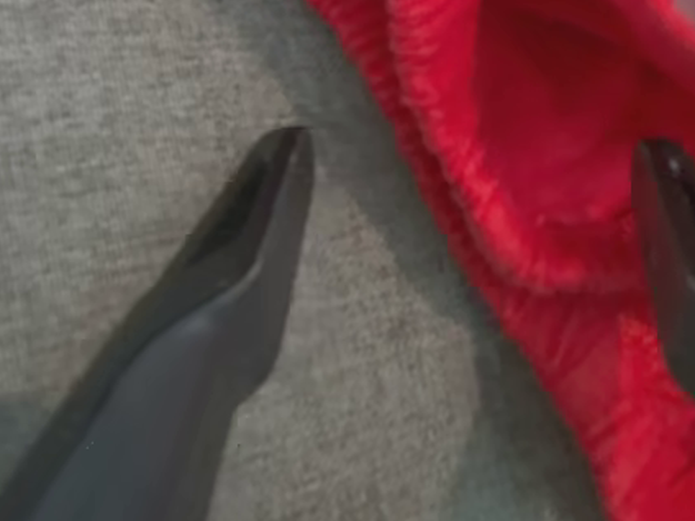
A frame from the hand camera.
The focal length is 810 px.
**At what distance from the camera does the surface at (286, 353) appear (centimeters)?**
10.1 cm

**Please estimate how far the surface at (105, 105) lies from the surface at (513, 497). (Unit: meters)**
0.074 m

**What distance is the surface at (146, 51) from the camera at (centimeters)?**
9.7 cm

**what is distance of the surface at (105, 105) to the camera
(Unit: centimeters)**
9.5 cm

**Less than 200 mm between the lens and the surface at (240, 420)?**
Yes

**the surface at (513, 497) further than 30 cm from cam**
No

